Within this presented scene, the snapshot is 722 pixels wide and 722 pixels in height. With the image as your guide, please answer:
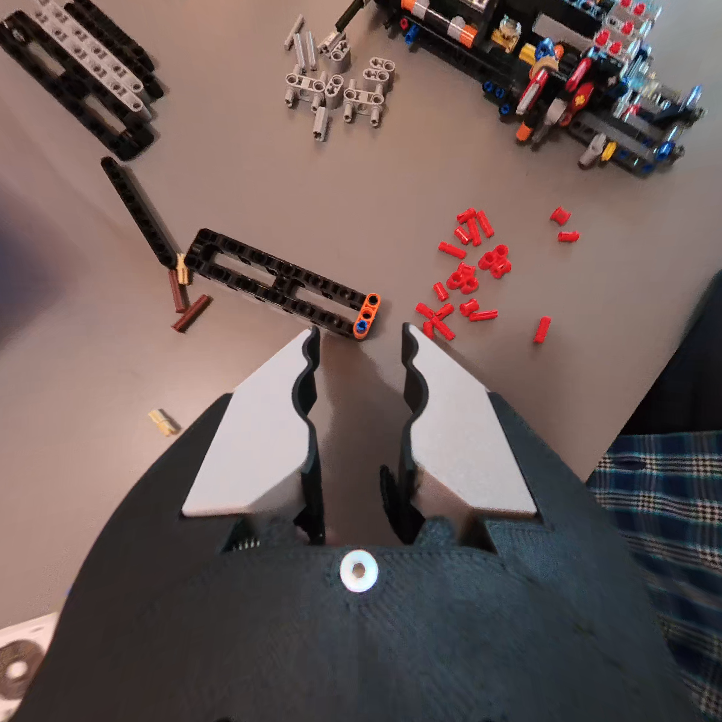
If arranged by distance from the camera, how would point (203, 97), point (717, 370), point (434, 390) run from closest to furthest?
1. point (434, 390)
2. point (717, 370)
3. point (203, 97)

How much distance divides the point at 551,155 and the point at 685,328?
0.129 meters

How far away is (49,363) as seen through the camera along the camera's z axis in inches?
6.12

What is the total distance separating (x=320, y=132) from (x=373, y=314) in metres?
0.112

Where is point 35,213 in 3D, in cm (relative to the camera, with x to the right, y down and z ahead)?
(-17.7, -8.0, 16.5)

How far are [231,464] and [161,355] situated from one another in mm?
119

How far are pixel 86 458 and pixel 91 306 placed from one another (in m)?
0.078

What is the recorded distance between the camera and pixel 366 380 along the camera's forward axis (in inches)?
6.42

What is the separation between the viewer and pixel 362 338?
6.49 inches

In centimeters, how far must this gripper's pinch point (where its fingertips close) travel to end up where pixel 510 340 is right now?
8.6

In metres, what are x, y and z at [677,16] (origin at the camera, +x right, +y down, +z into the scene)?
(0.211, -0.230, 0.202)

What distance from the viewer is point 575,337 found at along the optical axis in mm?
171

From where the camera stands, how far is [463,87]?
18.8 cm

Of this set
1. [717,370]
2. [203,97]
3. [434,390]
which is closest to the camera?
[434,390]

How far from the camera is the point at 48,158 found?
0.170 m

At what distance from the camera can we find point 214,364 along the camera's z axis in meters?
0.160

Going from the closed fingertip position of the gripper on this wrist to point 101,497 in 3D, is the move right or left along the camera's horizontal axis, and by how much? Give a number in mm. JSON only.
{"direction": "left", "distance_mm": 127}

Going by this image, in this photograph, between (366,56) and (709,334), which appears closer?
(709,334)

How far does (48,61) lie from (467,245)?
0.267m

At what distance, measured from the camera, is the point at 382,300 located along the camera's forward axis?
16.9 centimetres

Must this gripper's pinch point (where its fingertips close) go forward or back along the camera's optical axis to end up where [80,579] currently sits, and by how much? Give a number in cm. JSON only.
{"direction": "back", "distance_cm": 10.0}

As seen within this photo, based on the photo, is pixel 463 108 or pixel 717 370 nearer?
pixel 717 370

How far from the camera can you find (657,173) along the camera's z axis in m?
0.187

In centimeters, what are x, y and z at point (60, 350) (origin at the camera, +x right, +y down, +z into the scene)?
(-15.5, -0.5, 15.7)

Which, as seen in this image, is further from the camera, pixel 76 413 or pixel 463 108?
pixel 463 108

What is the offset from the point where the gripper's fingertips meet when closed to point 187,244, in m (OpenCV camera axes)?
(-0.096, -0.049, 0.016)

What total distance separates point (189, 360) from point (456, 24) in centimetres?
23.9
